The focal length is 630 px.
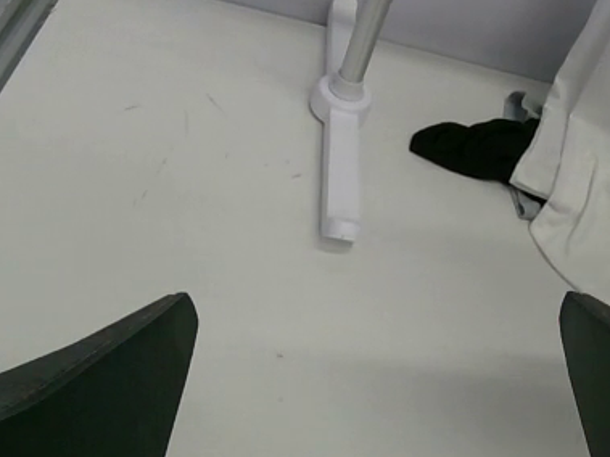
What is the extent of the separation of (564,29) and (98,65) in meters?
0.538

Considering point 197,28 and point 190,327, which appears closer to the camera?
point 190,327

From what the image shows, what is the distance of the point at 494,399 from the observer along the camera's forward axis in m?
0.467

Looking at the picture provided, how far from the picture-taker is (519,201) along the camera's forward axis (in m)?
0.614

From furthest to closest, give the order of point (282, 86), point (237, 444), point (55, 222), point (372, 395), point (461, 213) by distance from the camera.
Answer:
point (282, 86) > point (461, 213) > point (55, 222) > point (372, 395) > point (237, 444)

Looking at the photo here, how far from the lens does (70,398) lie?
0.096 metres

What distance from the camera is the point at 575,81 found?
671 mm

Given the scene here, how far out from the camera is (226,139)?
593mm

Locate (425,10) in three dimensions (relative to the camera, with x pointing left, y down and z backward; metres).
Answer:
(-0.146, -0.264, -0.753)

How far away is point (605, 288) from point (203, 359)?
37.1 centimetres

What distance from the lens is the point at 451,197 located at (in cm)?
60.3

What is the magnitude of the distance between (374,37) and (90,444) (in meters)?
0.526

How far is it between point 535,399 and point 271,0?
1.786 feet

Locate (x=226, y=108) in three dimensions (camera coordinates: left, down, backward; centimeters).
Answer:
(7.4, -11.5, -62.0)

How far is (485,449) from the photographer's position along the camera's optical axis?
1.443 feet

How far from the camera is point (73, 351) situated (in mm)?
110

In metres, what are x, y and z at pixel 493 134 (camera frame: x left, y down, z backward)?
(-0.195, -0.097, -0.636)

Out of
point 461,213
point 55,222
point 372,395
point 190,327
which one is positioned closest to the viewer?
point 190,327

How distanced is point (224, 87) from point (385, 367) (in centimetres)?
32.9

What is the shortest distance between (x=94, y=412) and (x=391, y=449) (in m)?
0.360

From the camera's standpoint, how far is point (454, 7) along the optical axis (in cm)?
74.6

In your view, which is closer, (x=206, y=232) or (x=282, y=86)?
(x=206, y=232)

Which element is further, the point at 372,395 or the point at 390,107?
the point at 390,107
